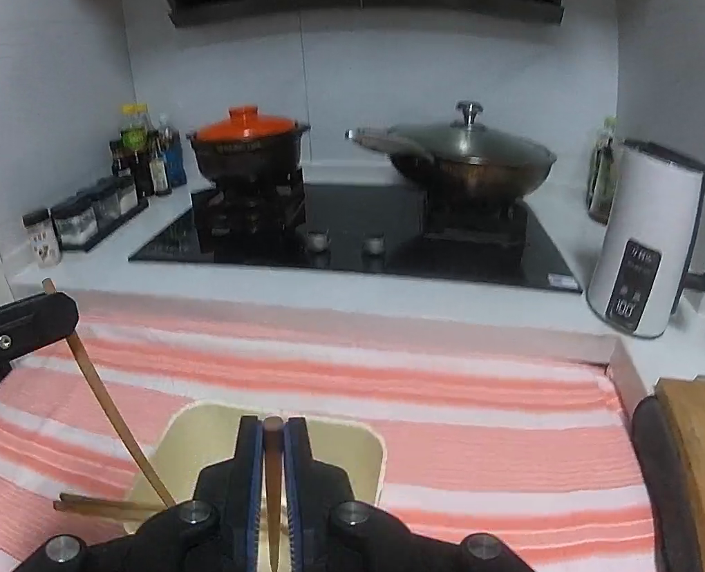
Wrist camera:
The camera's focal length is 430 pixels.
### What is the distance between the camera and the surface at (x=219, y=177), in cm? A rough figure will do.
about 75 cm

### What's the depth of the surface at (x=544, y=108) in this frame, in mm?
about 879 mm

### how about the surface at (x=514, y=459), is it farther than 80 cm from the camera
no

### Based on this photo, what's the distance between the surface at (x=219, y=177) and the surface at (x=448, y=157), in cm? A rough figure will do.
about 42 cm

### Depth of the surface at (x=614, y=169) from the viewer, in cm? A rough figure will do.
about 80 cm

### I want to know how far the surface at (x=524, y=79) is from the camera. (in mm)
about 856 mm

